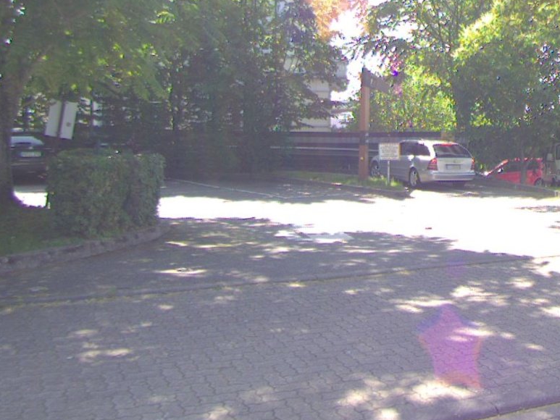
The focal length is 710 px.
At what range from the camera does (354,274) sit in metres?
7.75

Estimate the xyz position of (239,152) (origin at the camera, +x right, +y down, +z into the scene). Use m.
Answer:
(-1.26, -1.83, 23.90)

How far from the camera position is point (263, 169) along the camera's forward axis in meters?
23.3

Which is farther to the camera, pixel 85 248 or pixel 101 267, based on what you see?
pixel 85 248

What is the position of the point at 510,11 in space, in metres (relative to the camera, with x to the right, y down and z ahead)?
(5.41, -4.50, 16.03)

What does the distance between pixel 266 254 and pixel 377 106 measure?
75.5 ft

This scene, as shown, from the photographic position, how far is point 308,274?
7.71 m

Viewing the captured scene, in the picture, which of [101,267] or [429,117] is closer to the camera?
[101,267]

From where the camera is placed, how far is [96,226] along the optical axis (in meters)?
9.66

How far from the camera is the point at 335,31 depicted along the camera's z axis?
75.6 feet

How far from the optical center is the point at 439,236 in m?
10.2

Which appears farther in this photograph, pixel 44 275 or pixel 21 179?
pixel 21 179

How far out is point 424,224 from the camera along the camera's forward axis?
11.7m

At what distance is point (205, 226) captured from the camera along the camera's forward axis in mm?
11531

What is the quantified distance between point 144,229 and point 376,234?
3286 mm

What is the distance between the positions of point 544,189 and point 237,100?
10433 mm

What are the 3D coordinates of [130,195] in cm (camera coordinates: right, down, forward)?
(-196, -21, 1029)

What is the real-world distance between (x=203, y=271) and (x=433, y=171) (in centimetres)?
1324

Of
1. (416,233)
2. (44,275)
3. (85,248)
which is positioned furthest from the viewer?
(416,233)

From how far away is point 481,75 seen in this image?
68.1 ft

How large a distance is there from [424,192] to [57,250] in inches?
450

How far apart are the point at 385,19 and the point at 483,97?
174 inches

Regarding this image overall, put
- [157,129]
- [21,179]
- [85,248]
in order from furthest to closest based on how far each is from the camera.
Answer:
[157,129], [21,179], [85,248]
